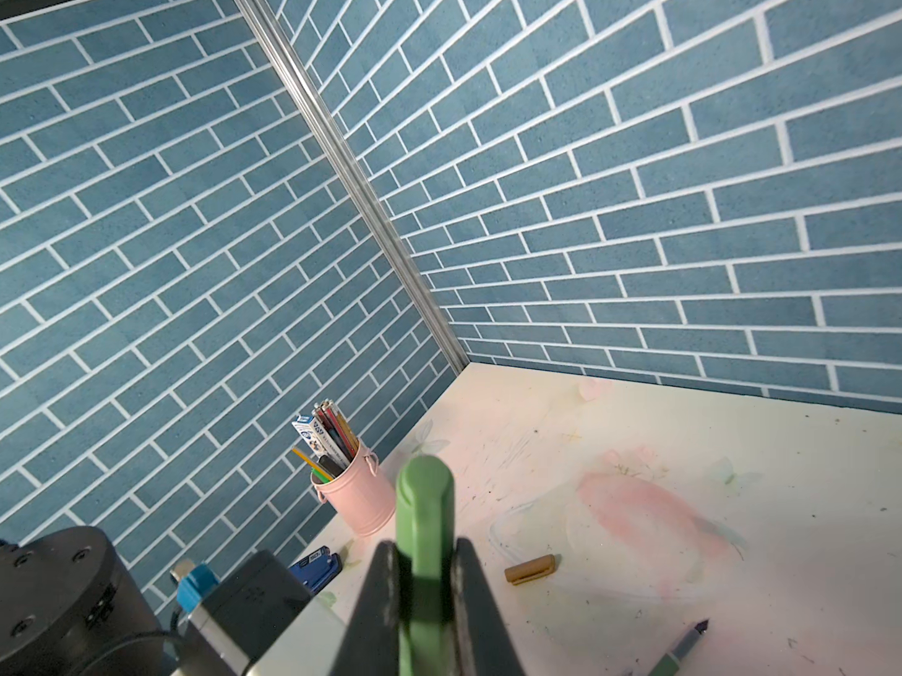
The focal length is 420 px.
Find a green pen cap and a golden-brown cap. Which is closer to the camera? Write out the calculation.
Green pen cap: pixel (424, 498), depth ≈ 8.6 cm
Golden-brown cap: pixel (529, 568), depth ≈ 46.8 cm
Depths: 8.6 < 46.8
Answer: green pen cap
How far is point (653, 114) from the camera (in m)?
0.41
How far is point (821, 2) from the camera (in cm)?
29.5
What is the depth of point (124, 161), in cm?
62.4
